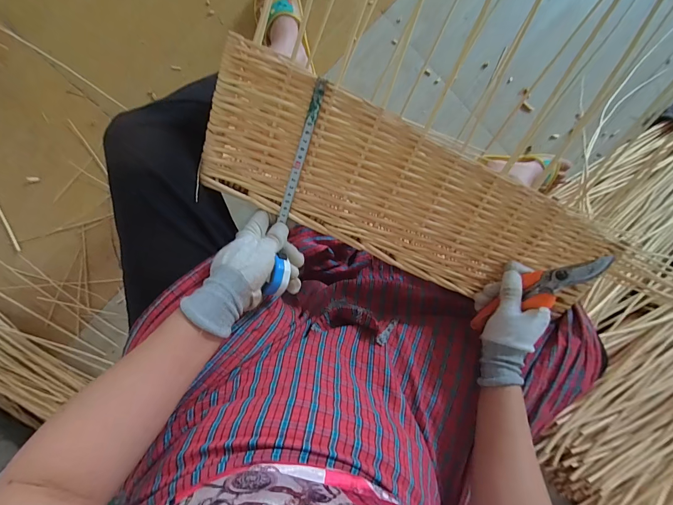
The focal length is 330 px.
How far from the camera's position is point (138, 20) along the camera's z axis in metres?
0.687

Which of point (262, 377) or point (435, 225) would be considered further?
point (435, 225)

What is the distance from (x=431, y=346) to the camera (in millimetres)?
495

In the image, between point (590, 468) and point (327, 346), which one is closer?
point (327, 346)

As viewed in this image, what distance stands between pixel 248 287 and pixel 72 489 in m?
0.214

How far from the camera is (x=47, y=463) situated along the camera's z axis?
10.32 inches

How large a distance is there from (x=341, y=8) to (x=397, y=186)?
0.571m

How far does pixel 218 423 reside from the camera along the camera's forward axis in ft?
1.123

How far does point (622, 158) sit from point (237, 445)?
1009mm

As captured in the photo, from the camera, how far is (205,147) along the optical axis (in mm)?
397

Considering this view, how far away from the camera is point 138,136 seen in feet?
1.240

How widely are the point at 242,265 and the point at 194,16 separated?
2.114 feet

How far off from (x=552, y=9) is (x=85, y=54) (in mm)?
1054

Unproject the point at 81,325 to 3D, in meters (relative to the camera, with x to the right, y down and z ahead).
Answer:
(-0.553, 0.158, 0.712)

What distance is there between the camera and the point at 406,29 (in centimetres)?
74.5

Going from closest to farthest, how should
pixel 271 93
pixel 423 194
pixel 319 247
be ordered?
pixel 271 93 < pixel 423 194 < pixel 319 247

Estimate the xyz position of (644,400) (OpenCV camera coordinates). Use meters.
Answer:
(0.646, 0.311, 0.688)

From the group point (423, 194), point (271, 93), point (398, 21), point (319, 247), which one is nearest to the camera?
point (271, 93)

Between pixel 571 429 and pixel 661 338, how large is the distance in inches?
10.91

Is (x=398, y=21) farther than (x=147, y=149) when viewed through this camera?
Yes

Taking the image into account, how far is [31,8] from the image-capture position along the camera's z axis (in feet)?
2.144

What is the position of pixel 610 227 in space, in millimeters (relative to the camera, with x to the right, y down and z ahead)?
(644, -58, 769)

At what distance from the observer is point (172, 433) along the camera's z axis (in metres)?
0.359
